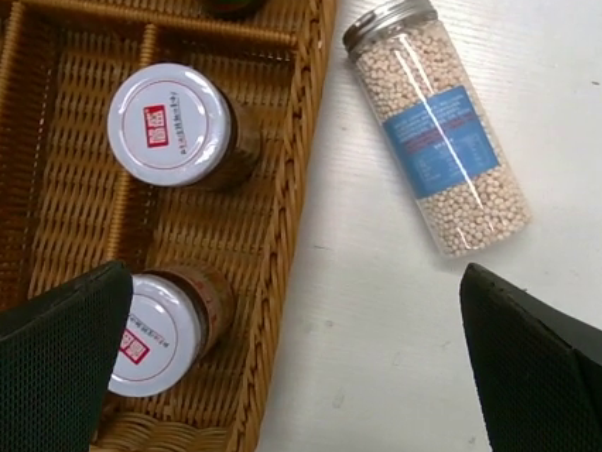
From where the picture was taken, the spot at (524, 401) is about 102 millimetres away.
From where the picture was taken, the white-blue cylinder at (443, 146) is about 305 millimetres away.
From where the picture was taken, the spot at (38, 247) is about 390 millimetres away.
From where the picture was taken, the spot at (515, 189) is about 313 millimetres away.
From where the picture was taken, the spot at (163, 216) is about 378 millimetres away.
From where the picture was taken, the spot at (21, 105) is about 350 millimetres away.
